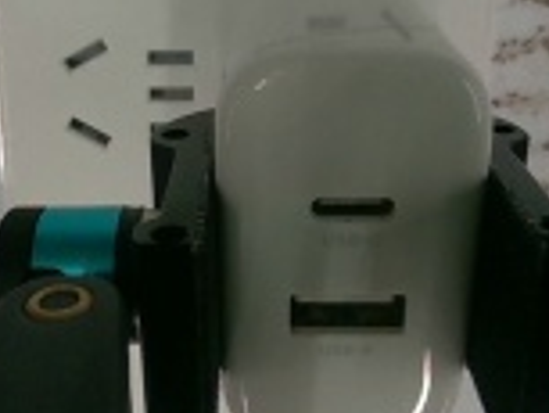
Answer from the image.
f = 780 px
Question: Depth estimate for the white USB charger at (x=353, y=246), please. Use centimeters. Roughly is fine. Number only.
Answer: 9

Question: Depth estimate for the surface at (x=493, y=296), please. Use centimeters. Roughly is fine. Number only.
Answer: 9

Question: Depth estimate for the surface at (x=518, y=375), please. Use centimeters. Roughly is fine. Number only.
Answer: 8

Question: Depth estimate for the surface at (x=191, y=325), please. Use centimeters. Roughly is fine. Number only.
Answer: 8

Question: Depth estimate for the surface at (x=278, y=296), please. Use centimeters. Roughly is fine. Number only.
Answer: 9

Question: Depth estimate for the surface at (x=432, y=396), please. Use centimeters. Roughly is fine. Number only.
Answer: 10

